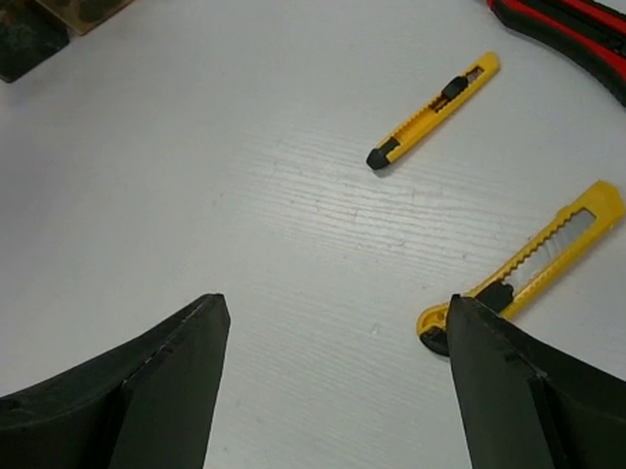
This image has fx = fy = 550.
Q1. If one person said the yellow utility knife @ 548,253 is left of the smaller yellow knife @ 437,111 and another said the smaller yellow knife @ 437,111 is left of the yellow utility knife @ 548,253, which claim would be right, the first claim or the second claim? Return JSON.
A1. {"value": "the second claim"}

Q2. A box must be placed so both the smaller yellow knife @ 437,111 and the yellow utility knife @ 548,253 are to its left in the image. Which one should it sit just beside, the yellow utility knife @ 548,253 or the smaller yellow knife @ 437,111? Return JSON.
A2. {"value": "the yellow utility knife"}

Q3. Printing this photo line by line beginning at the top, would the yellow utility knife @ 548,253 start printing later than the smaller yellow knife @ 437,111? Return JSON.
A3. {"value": "yes"}

